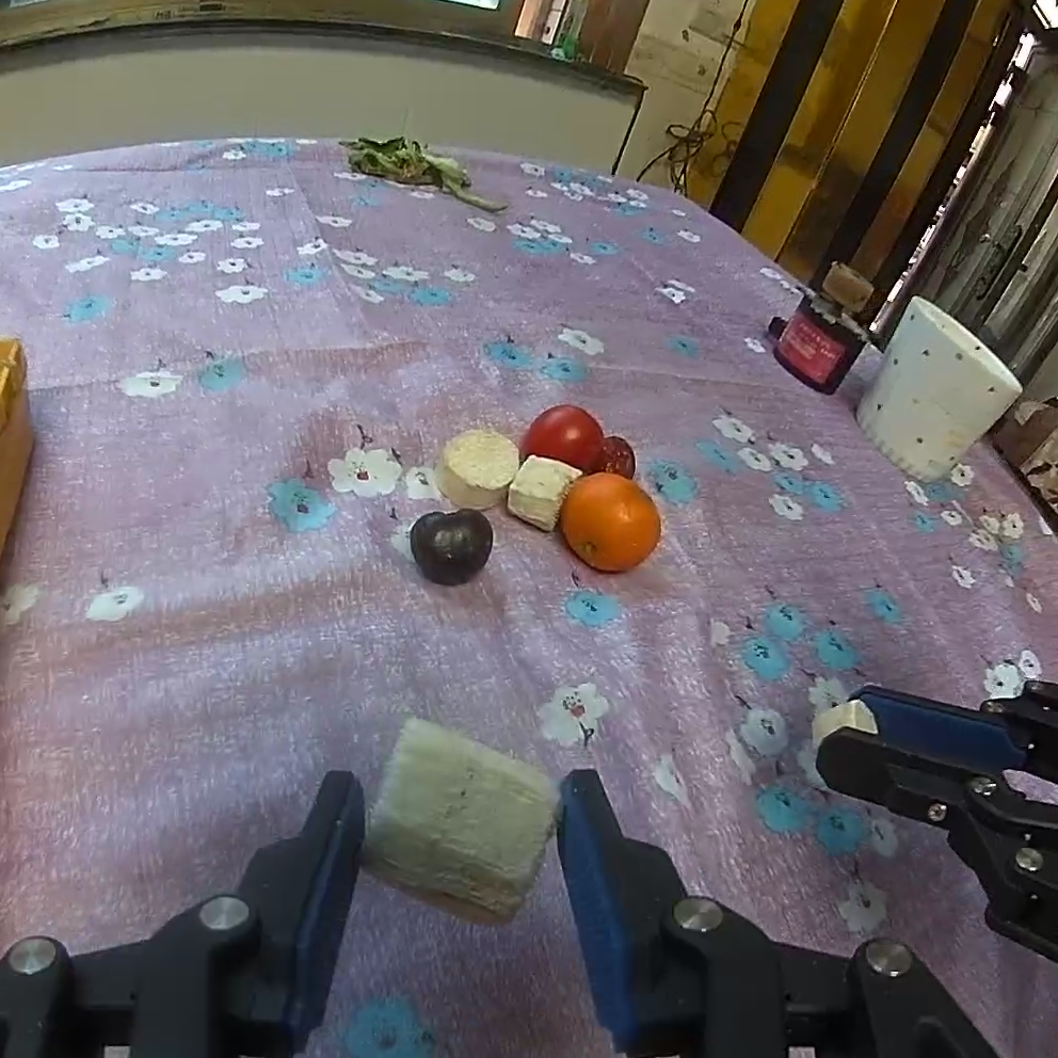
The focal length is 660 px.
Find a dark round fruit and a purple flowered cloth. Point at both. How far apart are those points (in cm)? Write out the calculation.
Dark round fruit: pixel (452, 545), depth ≈ 20.5 cm
Purple flowered cloth: pixel (256, 334), depth ≈ 27.9 cm
Gap in the image plane ≈ 14.5 cm
Depth gap = 27.9 − 20.5 = 7.4 cm
Straight-line distance = √(gap in the image plane² + depth gap²) = √(14.5² + 7.4²) = 16.3 cm
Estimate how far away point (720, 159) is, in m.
1.182
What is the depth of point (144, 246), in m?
0.321
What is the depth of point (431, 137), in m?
1.040
